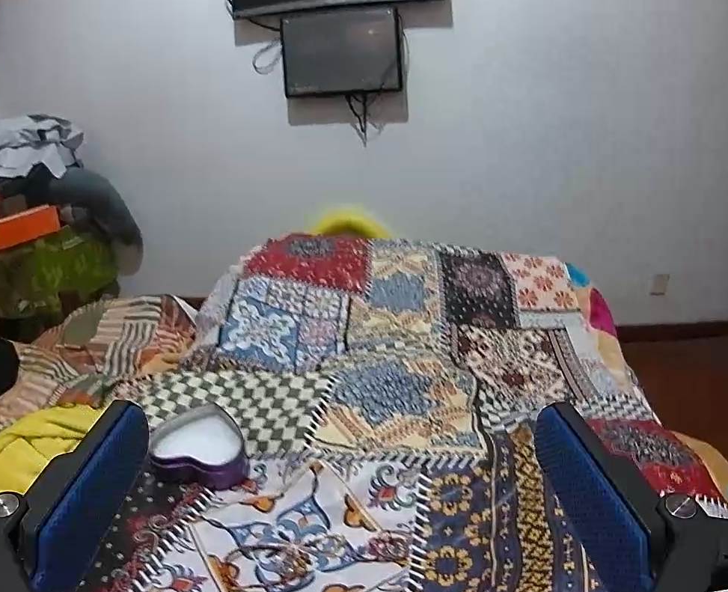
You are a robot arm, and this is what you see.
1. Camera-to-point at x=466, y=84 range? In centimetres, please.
140.6 cm
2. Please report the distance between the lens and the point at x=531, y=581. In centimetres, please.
25.4 cm
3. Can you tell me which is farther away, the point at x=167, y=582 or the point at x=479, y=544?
the point at x=479, y=544
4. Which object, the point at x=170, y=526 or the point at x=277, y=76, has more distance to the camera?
the point at x=277, y=76
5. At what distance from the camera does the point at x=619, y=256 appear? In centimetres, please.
157.7 cm
